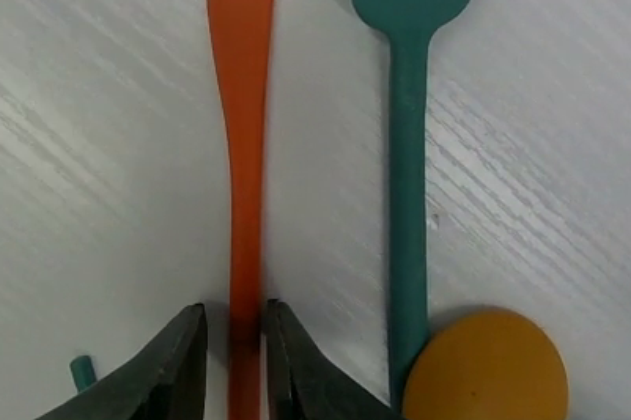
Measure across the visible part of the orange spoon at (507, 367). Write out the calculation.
Real span ≈ 3.6 cm
Opposite edges: (410, 369), (563, 366)
Span in the image = √((563 − 410)² + (369 − 366)²) = 153 px
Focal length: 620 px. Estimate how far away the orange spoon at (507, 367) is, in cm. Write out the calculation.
Distance from the camera = focal length × real span / span in the image = 620 × 3.6 / 153 = 14.6 cm
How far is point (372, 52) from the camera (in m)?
0.127
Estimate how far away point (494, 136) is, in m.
0.131
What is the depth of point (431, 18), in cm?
11.6
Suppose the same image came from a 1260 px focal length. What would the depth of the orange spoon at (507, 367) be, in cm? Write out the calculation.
Distance from the camera = focal length × real span / span in the image = 1260 × 3.6 / 153 = 29.6 cm
